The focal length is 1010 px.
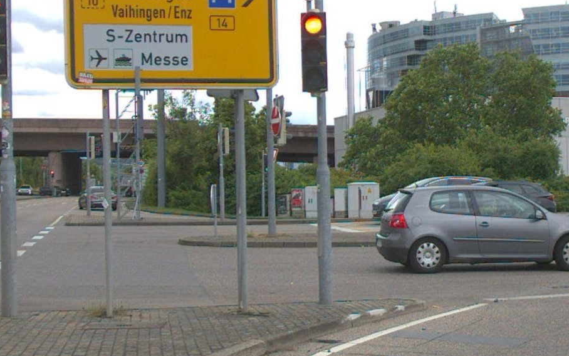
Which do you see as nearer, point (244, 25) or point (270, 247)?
point (244, 25)

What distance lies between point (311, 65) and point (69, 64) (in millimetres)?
2709

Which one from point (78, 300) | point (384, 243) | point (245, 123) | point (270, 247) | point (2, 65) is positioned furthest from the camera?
point (245, 123)

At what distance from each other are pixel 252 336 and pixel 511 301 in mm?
5104

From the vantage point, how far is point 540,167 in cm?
5286

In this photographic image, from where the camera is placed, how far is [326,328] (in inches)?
393

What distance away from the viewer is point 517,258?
17224 mm

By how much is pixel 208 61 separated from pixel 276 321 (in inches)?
112

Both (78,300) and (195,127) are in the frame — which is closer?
(78,300)

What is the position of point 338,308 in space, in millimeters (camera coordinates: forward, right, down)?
(11751, 633, 1447)

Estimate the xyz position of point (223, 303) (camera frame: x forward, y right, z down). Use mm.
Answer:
(13597, -800, 1586)

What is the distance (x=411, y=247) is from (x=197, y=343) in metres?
8.54

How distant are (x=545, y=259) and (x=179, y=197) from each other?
48200 mm

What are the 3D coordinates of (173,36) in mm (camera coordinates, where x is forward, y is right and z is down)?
(11131, -1184, -1454)

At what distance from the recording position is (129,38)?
36.3 ft

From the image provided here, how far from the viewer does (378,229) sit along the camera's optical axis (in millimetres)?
17113

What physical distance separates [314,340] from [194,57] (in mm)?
3305

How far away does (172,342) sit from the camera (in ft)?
29.5

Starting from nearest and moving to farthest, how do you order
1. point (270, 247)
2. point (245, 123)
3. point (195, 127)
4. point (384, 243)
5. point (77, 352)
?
1. point (77, 352)
2. point (384, 243)
3. point (270, 247)
4. point (245, 123)
5. point (195, 127)

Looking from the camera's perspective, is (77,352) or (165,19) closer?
(77,352)

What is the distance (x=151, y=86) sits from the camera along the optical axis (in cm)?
1110

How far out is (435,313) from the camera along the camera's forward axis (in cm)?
1199

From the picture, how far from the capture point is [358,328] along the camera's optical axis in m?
10.6
